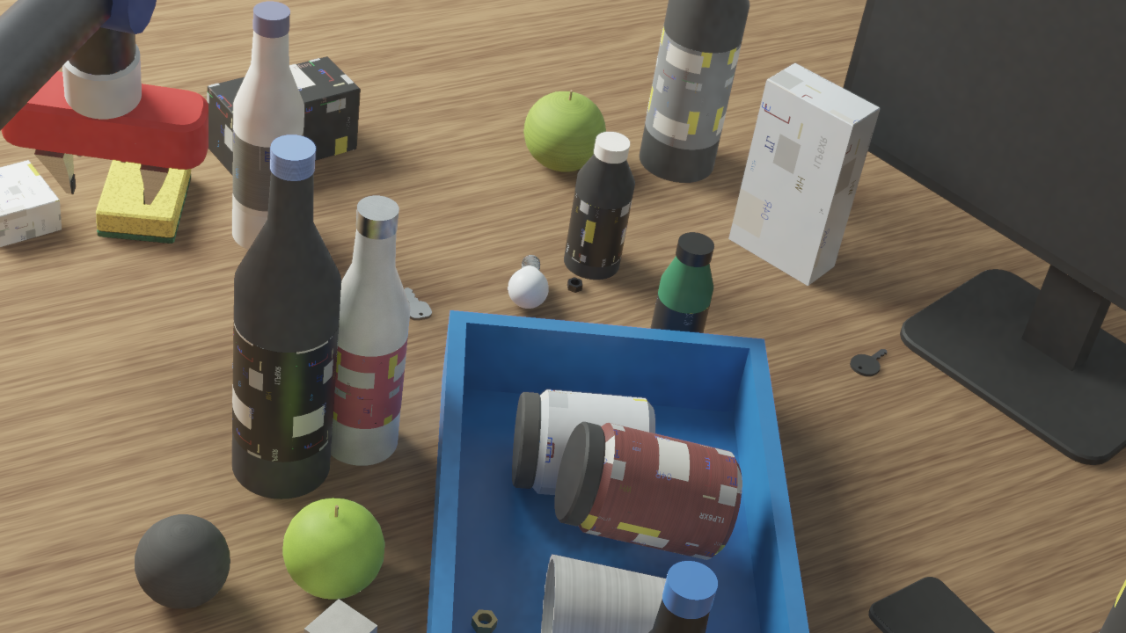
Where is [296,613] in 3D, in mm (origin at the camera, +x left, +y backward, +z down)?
(191, -1267, 213)

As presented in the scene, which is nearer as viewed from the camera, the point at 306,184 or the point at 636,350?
the point at 306,184

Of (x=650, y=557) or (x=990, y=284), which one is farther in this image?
(x=990, y=284)

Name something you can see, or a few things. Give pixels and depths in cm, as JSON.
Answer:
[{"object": "jar", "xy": [648, 490], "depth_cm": 125.8}, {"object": "box", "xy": [802, 172], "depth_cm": 158.5}]

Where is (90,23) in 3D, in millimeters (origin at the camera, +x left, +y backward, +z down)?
(323, -1206, -201)

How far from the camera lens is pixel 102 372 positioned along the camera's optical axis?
56.35 inches

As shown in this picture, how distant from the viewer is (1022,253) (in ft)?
5.663

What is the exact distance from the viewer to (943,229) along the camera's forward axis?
68.49 inches

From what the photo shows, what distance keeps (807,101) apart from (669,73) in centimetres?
17.6

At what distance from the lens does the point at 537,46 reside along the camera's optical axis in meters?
1.906

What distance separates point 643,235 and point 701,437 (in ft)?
0.908

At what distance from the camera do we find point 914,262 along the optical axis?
1.692 m

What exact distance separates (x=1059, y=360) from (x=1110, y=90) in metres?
0.271

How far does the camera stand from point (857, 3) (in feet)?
6.801

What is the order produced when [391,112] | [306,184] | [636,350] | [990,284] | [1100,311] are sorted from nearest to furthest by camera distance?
[306,184] → [636,350] → [1100,311] → [990,284] → [391,112]

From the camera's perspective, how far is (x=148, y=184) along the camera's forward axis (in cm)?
141.1

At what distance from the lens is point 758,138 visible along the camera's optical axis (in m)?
1.602

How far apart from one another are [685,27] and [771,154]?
0.147 metres
